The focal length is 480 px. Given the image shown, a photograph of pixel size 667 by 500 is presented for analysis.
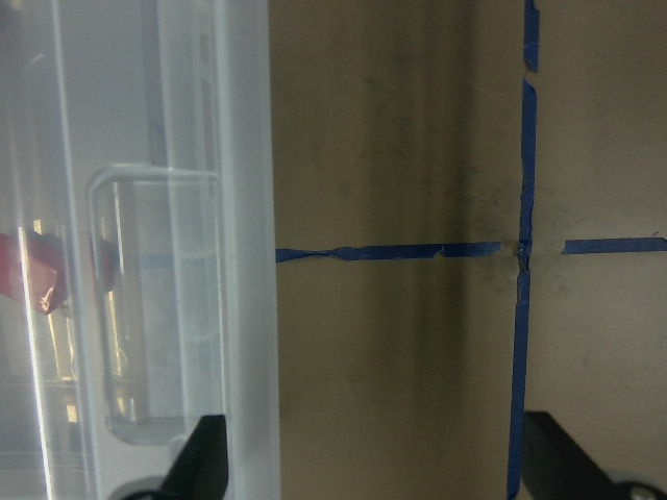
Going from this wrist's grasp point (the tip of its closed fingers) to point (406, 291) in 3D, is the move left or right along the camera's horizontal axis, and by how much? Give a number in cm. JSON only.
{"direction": "right", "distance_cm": 3.6}

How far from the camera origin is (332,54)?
1.024 feet

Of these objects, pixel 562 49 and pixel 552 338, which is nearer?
pixel 562 49

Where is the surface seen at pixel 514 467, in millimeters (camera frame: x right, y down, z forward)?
(133, 168, 366)

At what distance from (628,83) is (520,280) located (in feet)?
0.498

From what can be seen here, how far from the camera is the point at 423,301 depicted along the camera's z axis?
0.341m

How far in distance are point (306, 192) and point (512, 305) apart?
0.167 meters

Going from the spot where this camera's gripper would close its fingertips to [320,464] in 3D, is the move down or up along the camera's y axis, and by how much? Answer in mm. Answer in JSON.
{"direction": "down", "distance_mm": 101}

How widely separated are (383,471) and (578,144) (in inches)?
10.80

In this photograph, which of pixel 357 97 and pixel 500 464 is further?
pixel 500 464

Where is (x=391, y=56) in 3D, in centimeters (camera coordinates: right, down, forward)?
(3.4, -12.4, 31.4)

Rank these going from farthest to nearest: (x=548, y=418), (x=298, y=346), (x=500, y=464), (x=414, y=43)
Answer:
(x=500, y=464) > (x=298, y=346) > (x=414, y=43) > (x=548, y=418)

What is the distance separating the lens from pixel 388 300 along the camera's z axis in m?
0.340

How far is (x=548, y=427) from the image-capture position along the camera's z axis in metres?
0.133

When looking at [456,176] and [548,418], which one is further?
[456,176]

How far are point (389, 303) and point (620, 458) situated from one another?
0.731 feet

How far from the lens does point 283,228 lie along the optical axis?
12.90 inches

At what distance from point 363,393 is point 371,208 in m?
0.134

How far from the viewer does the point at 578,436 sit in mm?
365

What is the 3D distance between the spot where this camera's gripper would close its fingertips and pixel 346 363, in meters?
0.187

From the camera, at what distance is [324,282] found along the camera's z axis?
335 millimetres

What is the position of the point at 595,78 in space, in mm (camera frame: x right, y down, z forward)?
(172, -113, 323)

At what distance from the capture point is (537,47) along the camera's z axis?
0.318 metres

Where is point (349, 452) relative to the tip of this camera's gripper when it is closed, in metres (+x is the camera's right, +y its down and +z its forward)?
(-0.004, 0.093, 0.197)

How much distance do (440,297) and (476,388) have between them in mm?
75

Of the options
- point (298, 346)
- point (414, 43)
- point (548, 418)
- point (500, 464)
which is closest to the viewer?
point (548, 418)

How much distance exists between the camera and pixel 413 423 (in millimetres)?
356
